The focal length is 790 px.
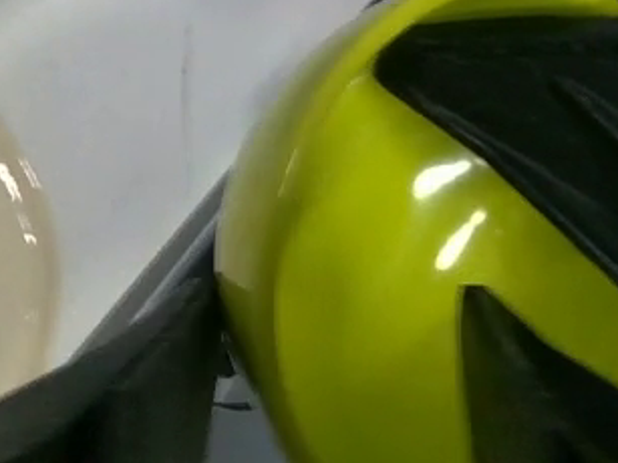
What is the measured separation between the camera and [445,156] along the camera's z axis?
184 millimetres

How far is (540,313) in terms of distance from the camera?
0.19 m

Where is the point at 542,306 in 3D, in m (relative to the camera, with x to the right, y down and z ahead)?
(0.057, 0.018, 0.189)

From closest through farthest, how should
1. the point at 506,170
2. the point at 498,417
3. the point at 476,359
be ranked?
the point at 498,417
the point at 476,359
the point at 506,170

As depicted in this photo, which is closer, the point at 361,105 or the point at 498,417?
the point at 498,417

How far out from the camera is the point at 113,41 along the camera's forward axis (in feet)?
1.38

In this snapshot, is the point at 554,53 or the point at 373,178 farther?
the point at 373,178

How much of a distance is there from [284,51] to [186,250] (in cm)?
15.3

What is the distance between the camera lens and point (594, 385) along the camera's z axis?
0.305 ft

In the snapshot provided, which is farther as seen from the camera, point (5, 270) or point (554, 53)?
point (5, 270)

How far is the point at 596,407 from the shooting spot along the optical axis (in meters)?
0.09

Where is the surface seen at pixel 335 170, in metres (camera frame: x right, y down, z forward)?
(0.006, -0.013, 0.170)

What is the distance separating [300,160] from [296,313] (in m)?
0.05

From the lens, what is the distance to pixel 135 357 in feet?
0.35

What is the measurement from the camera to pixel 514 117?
0.16m

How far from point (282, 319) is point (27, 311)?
0.26m

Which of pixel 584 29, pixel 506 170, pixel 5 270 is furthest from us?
pixel 5 270

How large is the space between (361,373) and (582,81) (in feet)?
0.25

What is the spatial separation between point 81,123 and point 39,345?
0.11 m

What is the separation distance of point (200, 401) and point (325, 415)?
0.04 meters

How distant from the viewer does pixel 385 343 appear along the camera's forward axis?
17.9 cm

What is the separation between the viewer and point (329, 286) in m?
0.17

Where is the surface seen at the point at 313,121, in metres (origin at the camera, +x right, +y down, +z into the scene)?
(0.001, -0.018, 0.132)
